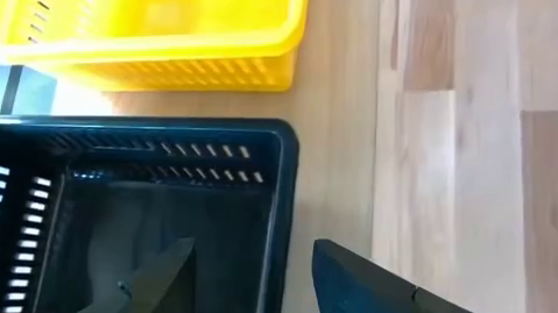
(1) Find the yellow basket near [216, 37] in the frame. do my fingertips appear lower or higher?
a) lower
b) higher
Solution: a
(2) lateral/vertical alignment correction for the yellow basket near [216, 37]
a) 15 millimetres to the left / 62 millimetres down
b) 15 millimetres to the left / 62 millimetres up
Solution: b
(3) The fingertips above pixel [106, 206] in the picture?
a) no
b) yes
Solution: a
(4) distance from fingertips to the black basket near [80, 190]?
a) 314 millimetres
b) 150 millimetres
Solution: b
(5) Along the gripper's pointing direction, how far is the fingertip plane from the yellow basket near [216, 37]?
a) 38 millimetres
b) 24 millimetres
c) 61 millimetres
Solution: c
